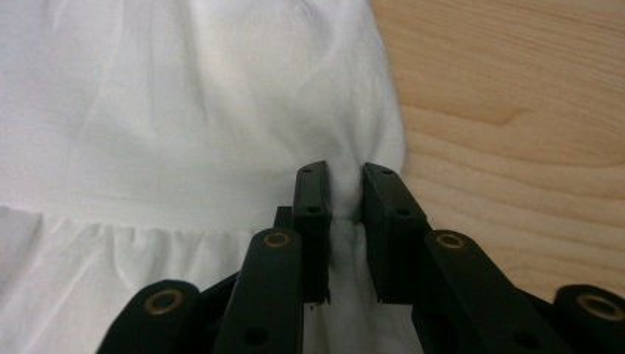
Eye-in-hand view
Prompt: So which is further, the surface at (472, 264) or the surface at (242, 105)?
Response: The surface at (242, 105)

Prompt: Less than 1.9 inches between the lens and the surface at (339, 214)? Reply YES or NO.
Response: NO

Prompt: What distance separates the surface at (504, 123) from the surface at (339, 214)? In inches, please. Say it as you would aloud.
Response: Four inches

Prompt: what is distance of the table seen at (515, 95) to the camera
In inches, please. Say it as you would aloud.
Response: Six inches

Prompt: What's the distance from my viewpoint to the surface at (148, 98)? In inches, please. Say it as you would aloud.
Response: Five inches

